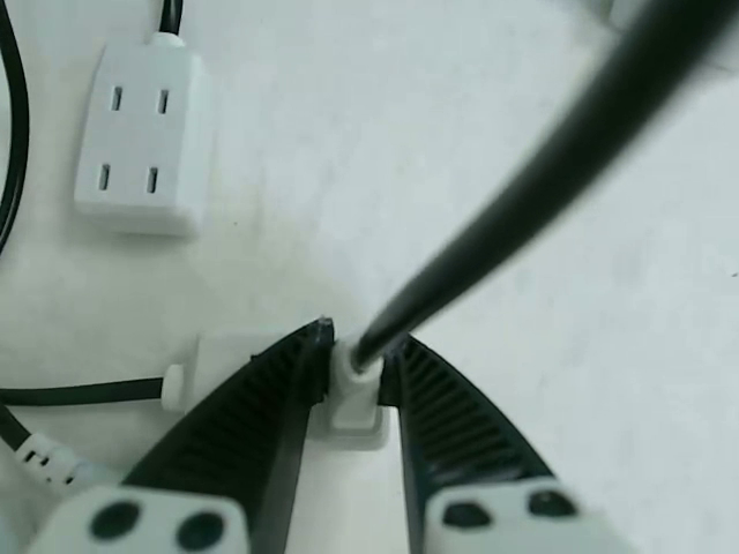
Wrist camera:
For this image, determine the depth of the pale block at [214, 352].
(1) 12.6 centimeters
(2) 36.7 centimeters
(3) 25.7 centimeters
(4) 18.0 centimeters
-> (1) 12.6 centimeters
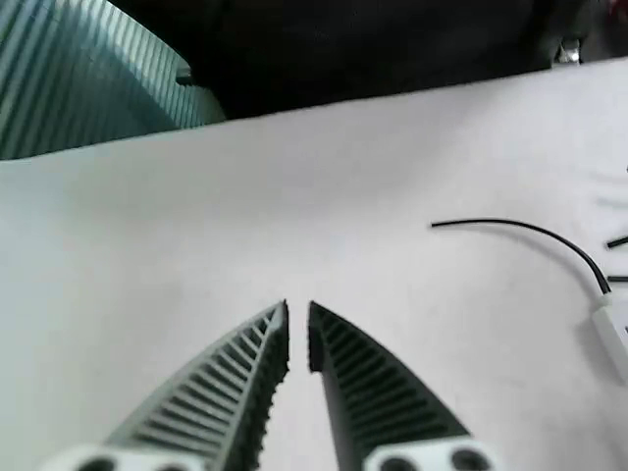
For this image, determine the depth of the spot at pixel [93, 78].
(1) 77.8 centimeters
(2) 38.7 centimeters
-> (1) 77.8 centimeters
